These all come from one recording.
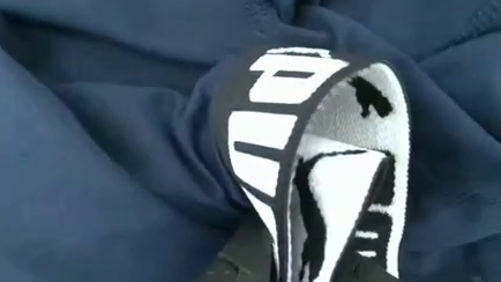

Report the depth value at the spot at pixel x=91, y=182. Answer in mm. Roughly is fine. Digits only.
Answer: 99
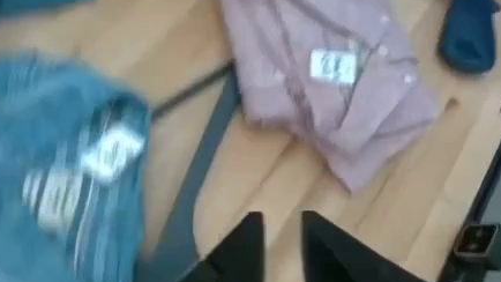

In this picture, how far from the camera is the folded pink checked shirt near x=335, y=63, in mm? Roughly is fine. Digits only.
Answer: 417
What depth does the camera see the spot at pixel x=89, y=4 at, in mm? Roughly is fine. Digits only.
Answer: 414
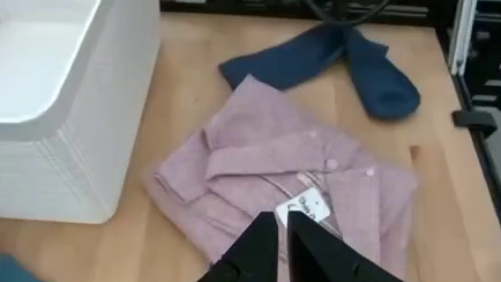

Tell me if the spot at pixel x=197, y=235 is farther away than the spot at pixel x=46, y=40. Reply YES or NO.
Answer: NO
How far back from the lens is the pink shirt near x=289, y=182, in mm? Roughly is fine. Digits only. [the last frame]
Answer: 408
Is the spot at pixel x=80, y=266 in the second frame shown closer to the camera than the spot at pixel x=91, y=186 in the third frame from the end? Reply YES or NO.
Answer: NO
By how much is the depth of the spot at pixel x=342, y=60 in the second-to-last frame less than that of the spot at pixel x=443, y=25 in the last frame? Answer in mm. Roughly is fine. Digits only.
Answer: 224
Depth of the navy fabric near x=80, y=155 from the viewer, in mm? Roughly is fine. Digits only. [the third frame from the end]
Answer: 99
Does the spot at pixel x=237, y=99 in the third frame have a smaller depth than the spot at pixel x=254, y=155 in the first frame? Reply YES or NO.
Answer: NO
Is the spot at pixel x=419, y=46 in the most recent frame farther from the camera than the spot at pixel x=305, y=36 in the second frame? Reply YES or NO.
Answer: YES
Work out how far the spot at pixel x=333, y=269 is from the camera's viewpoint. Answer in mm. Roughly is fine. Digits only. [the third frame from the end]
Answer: 69
